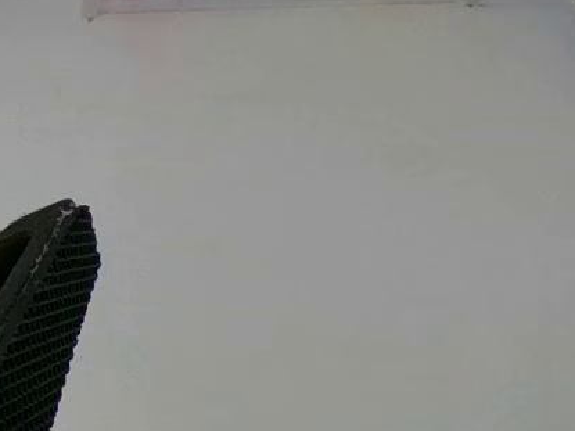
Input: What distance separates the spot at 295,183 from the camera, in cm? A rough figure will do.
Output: 40 cm
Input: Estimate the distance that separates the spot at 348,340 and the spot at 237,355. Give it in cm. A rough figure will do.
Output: 4 cm
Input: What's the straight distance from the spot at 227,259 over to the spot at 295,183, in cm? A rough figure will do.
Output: 6 cm
